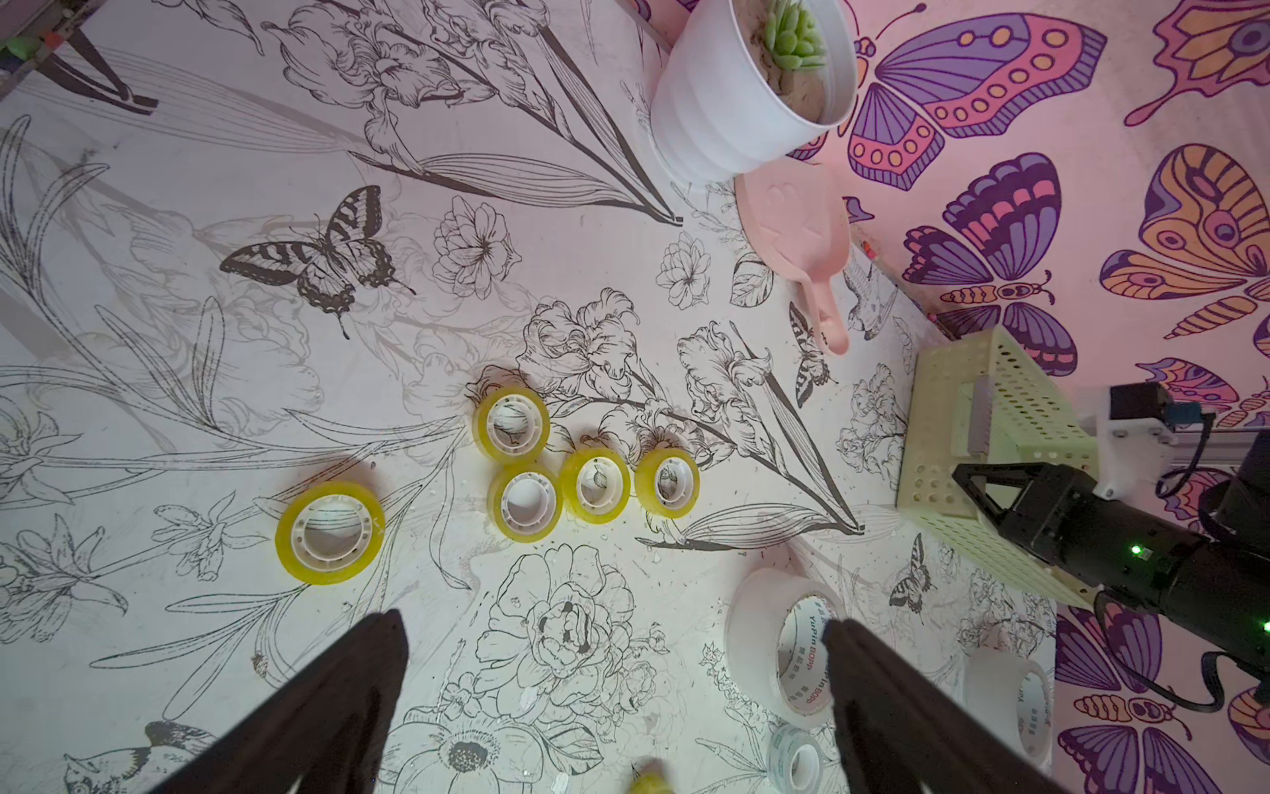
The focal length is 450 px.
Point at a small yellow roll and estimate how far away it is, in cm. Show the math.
Location: (513, 439)
Endpoints: (473, 425), (550, 425)
Size in the image = 550 − 473 = 77 px
Actual size ≈ 4.6 cm
Depth = focal length × actual size ÷ size in the image = 450 × 4.6 ÷ 77 = 26.9 cm
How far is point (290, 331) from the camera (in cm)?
24.2
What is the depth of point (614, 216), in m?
0.348
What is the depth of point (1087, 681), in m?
0.619
